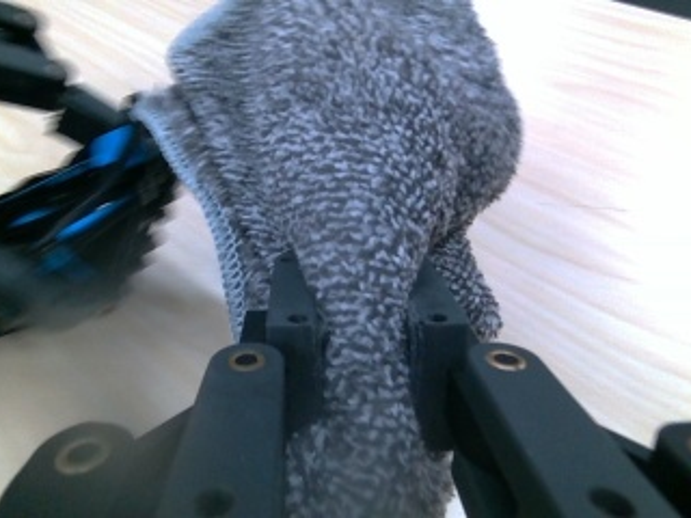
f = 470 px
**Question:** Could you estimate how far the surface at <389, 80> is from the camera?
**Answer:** 98 mm

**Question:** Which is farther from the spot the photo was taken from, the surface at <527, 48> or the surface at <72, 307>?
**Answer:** the surface at <527, 48>

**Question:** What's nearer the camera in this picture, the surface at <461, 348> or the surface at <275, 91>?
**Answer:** the surface at <461, 348>

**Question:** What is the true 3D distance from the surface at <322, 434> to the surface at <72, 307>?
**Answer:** 94 mm

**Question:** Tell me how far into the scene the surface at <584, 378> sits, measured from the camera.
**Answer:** 195 mm

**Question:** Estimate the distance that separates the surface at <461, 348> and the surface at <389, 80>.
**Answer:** 56 mm

